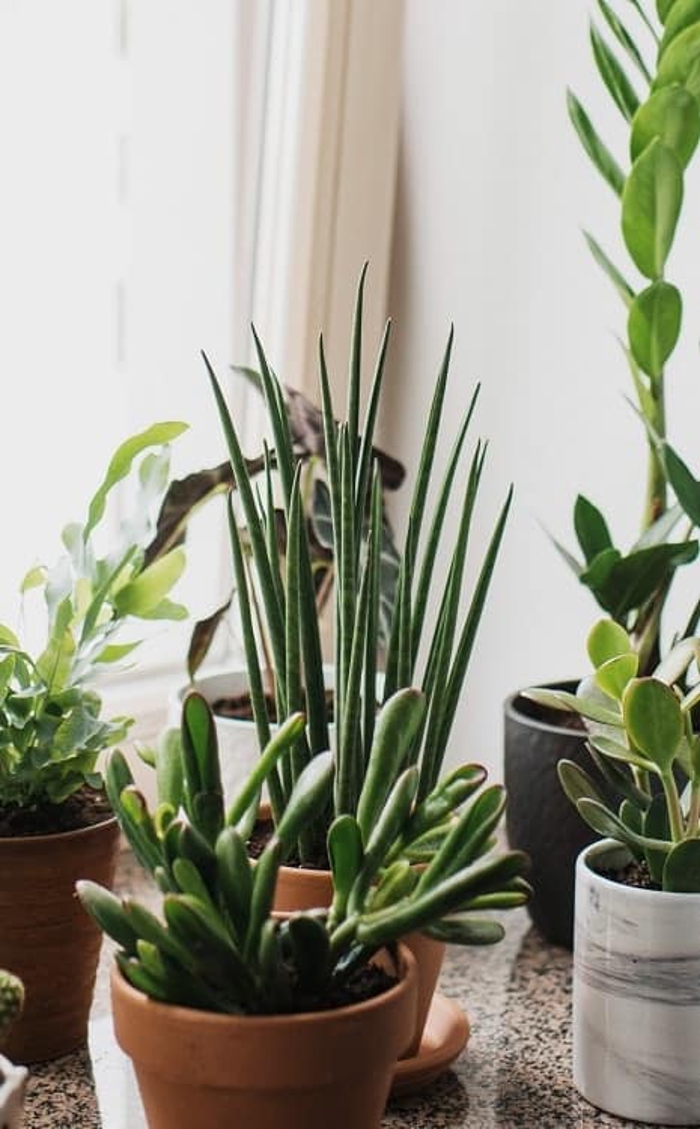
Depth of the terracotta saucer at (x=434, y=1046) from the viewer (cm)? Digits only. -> 114.6
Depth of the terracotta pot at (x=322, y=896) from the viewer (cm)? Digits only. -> 106.6
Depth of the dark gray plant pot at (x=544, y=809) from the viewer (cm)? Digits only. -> 128.5
